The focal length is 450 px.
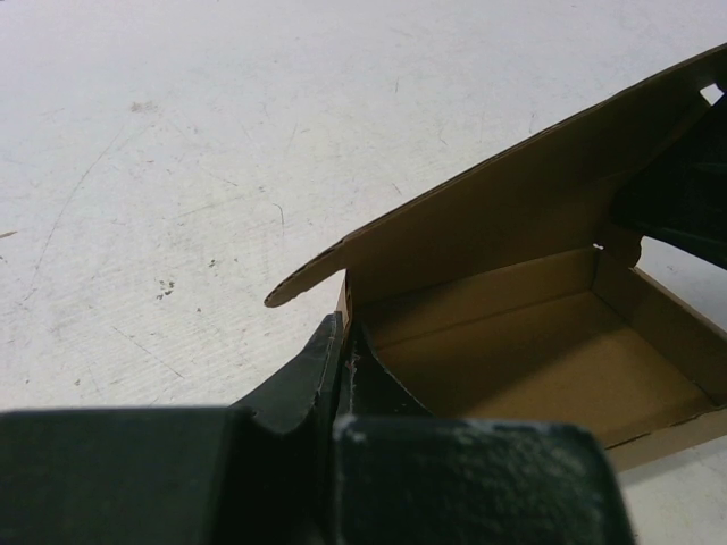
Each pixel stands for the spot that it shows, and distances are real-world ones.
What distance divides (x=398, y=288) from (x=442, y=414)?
0.167ft

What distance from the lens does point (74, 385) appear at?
19.4cm

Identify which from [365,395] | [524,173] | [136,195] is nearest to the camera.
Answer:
[365,395]

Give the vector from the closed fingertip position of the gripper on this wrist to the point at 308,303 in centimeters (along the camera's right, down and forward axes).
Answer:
(-2.0, -0.5, 6.5)

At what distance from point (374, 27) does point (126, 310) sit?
30.5cm

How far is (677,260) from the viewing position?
22.0cm

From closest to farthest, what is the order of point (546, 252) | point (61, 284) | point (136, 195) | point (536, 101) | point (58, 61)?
point (546, 252) → point (61, 284) → point (136, 195) → point (536, 101) → point (58, 61)

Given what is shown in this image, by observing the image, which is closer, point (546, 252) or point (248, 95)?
point (546, 252)

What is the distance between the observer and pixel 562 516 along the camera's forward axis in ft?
0.095

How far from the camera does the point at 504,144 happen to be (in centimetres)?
27.8

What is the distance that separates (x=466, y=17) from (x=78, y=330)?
37.6 cm

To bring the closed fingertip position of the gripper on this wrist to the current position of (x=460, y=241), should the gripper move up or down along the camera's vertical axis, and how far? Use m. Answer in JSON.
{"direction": "up", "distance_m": 0.030}

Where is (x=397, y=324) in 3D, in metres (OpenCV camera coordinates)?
(0.015, 0.019, 0.184)

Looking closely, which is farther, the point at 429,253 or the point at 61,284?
the point at 61,284

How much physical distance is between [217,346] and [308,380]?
0.410 feet

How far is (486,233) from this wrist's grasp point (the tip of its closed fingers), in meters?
0.060

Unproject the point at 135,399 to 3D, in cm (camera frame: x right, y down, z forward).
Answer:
(-9.6, 5.2, 18.9)

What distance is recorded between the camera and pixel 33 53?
37.2 centimetres

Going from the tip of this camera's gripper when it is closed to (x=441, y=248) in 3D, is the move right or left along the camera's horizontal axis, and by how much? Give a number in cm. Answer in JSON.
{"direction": "right", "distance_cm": 3.3}

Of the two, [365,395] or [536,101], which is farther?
[536,101]

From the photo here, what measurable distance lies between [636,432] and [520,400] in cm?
4.1

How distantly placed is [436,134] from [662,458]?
211 millimetres

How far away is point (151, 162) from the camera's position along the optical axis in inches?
11.07

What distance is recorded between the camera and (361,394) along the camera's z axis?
3.28 inches

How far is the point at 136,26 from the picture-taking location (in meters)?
0.395

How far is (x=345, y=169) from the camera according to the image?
27.0 centimetres

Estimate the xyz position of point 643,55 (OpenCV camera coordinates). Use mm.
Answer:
(214, -169, 335)
